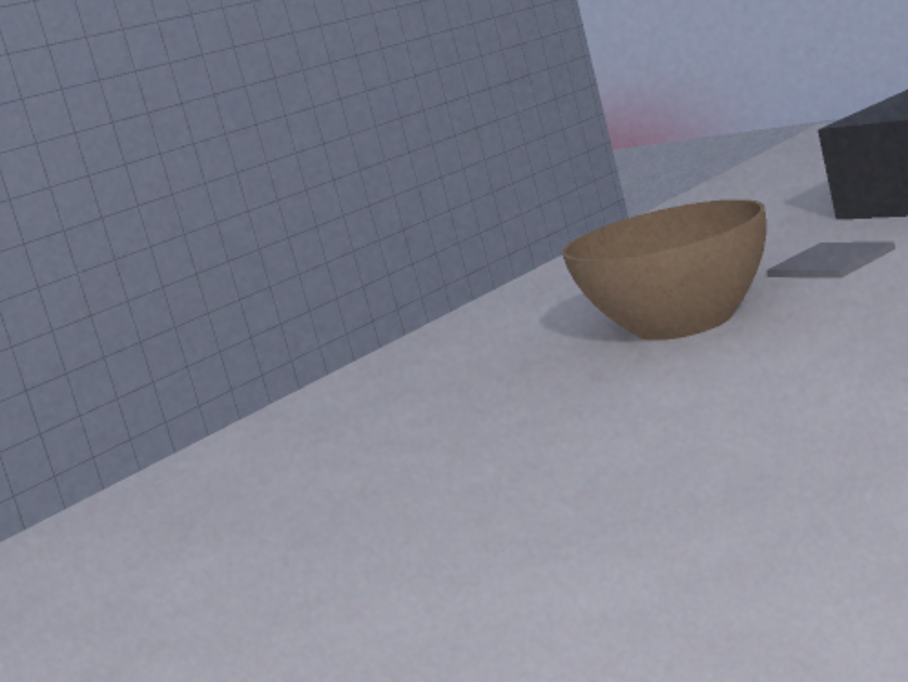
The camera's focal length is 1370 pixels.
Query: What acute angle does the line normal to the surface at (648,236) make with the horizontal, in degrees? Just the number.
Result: 15
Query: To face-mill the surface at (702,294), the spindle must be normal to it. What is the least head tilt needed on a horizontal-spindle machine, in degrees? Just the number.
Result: 30
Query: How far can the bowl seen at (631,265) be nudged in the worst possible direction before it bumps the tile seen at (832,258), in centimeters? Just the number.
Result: 4
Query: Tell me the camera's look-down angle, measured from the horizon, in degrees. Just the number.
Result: 14
